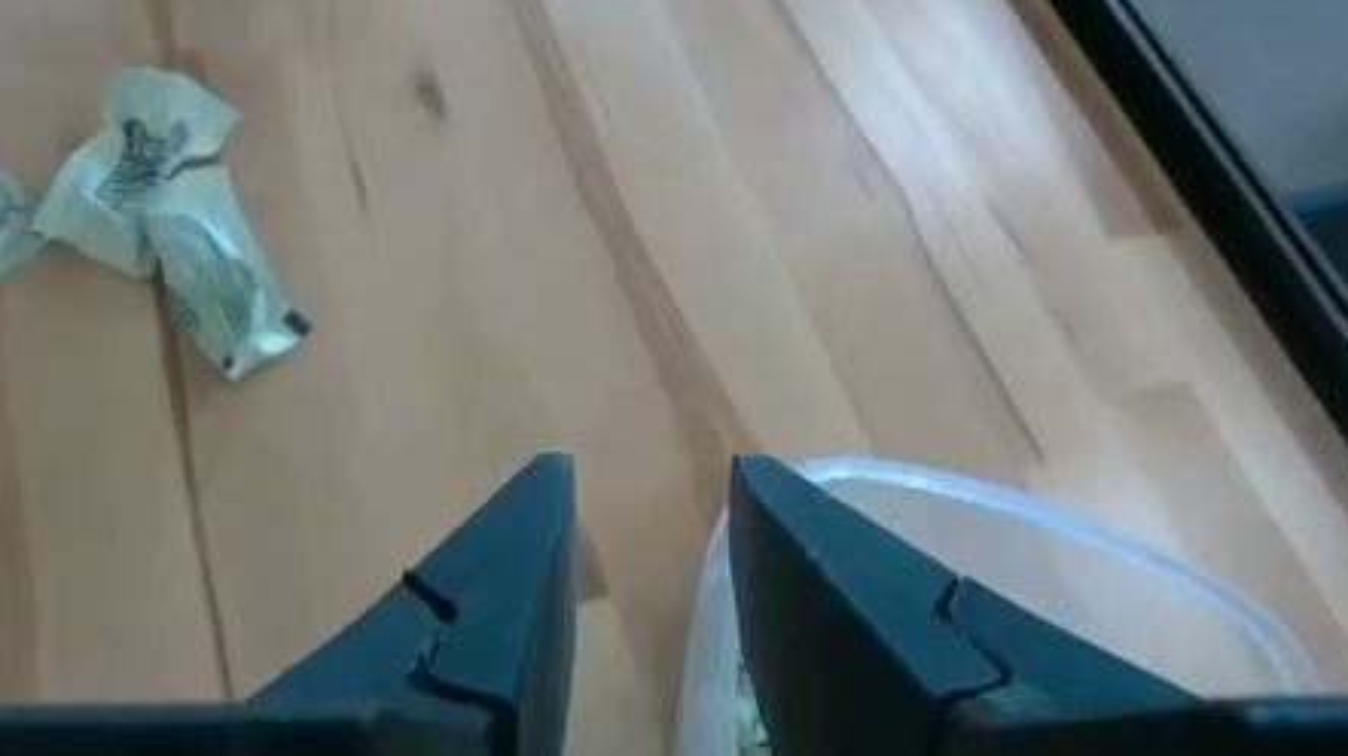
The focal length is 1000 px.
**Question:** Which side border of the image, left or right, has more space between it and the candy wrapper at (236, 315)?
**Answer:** Right.

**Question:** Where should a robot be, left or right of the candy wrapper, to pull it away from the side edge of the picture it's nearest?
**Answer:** Right.

